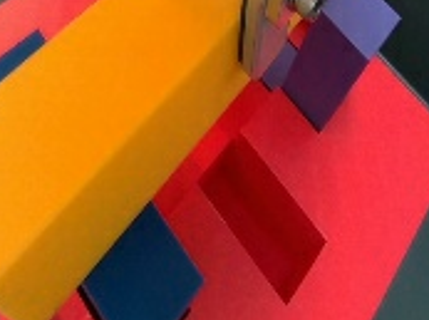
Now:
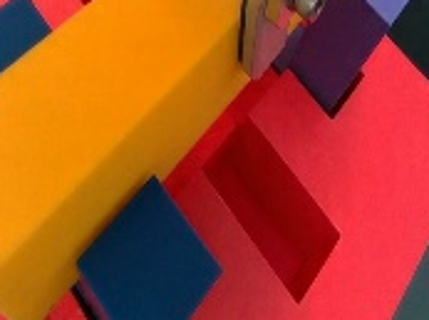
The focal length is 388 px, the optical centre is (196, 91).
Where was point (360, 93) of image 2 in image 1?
[346, 107]
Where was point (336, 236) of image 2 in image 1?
[321, 242]
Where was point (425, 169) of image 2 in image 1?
[406, 178]
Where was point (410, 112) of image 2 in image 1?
[393, 124]
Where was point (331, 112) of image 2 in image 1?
[318, 128]
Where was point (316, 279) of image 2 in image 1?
[303, 282]
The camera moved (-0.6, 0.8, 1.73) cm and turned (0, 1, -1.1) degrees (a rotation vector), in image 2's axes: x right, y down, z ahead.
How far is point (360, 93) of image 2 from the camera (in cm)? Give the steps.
Same point in image 1: (346, 107)
Lens distortion: small
Corrected for the turn = (346, 107) rotated by (0, -1, 1.1) degrees = (338, 110)
Shift in x = 338 - 360 = -22 px
Pixels from centre = 338 - 196 = 142 px
Depth = (focal length · move right - pixels from centre · move ahead) / shift = (388 · (-0.6) - 142 · 1.73) / (-22) = (-232.8 - 245.66) / (-22) = -478.46 / (-22) = 21.7 cm
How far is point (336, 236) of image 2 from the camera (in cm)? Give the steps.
Same point in image 1: (321, 242)
Lens distortion: small, but non-square pixels can throw off triangulation
Estimated depth ≈ 18.3 cm
